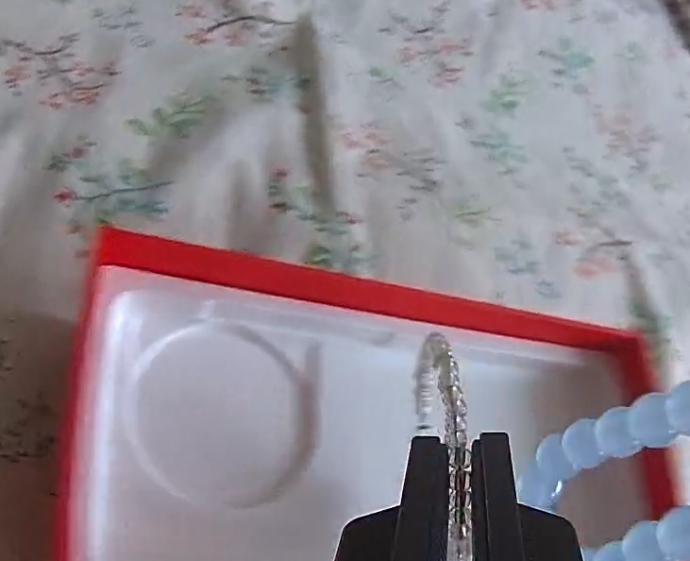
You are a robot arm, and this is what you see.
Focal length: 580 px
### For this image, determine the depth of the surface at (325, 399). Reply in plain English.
Approximately 19.7 cm.

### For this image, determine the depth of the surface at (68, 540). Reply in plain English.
Approximately 13.3 cm.

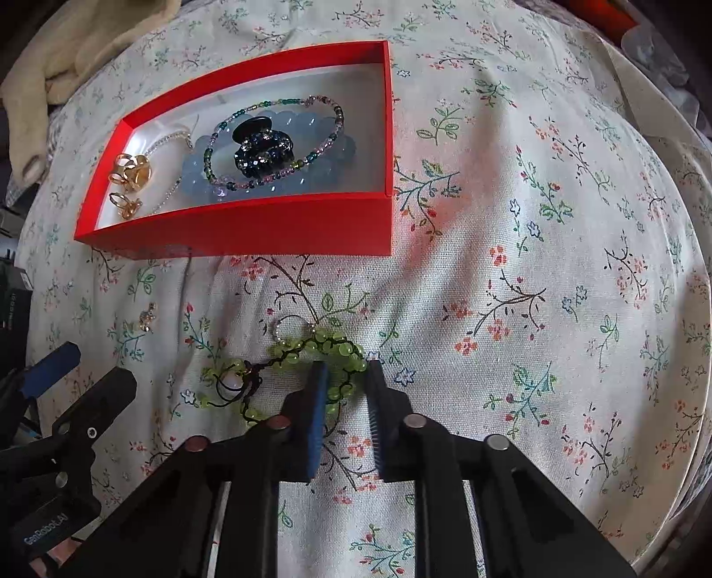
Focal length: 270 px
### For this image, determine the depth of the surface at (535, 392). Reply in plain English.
Approximately 11.1 cm.

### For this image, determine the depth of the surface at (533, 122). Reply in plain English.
Approximately 13.0 cm.

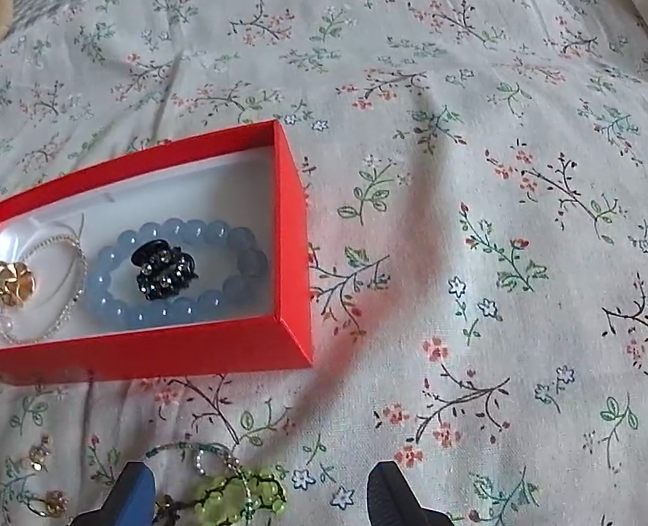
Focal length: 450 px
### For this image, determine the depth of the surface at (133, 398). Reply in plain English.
Approximately 19.4 cm.

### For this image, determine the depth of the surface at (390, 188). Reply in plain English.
Approximately 23.6 cm.

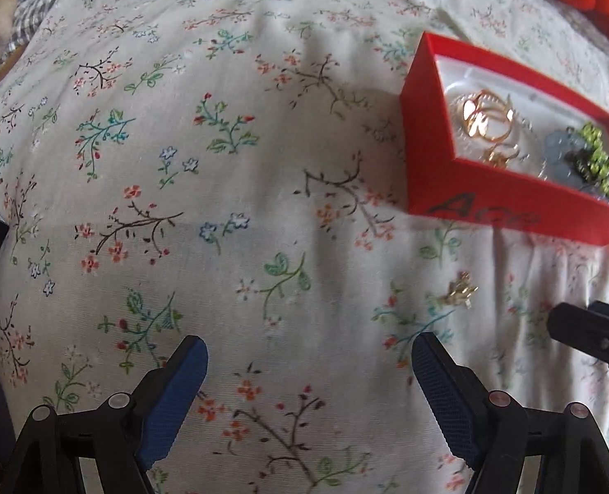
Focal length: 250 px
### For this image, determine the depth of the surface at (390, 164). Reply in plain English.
Approximately 16.3 cm.

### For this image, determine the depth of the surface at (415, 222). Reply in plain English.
Approximately 15.3 cm.

